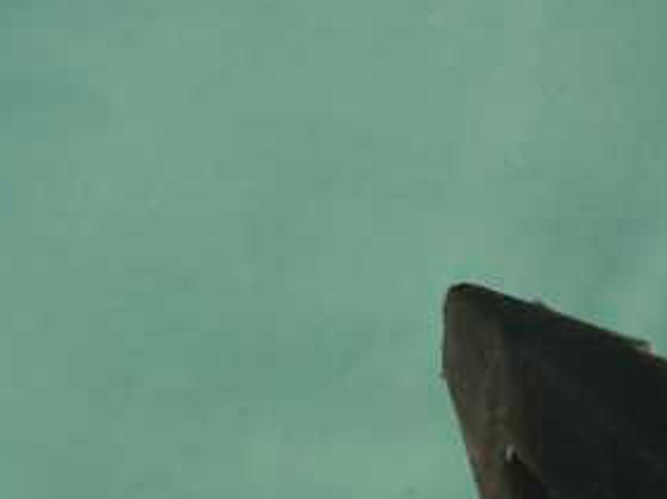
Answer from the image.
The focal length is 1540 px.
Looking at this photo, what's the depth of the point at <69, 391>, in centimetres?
Around 37.1cm
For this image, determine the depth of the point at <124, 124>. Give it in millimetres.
Around 347mm
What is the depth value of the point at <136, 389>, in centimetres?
Around 37.1cm
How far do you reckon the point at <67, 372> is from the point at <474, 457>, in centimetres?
Around 23.5cm
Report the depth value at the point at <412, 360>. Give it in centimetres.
Around 37.0cm
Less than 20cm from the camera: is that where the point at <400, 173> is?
No
